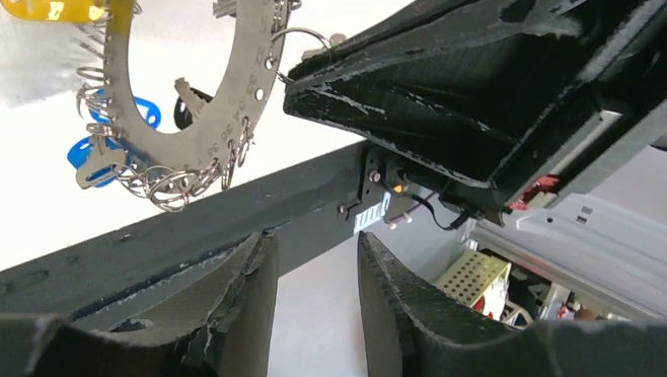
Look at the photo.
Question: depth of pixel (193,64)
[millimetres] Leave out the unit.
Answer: 302

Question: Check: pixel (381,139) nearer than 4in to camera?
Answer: No.

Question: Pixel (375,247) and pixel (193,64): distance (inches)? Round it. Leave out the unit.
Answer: 9

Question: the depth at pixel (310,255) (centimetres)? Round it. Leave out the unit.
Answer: 50

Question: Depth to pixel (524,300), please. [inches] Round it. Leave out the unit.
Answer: 37

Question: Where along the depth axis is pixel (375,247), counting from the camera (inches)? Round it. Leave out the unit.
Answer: 5

